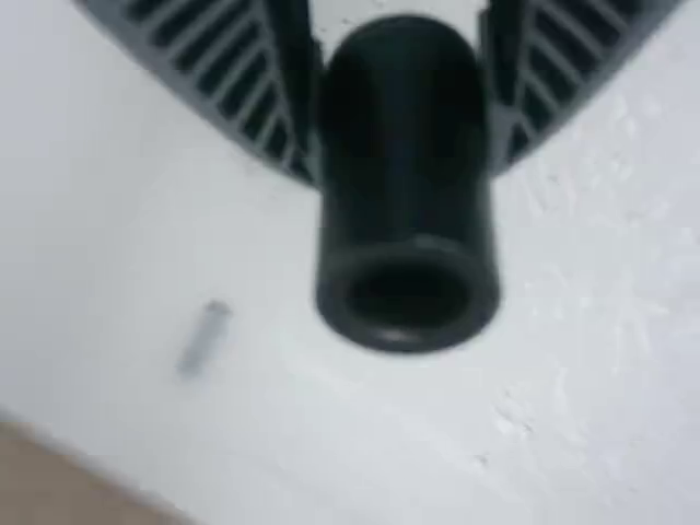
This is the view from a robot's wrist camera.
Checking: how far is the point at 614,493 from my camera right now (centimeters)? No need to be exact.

31 cm

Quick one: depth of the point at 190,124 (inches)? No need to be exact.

12 in

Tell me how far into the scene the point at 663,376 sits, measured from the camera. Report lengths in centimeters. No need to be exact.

31 cm

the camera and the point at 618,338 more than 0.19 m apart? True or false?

true

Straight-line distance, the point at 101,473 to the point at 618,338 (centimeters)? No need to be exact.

32 cm

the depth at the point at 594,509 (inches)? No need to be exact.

12 in

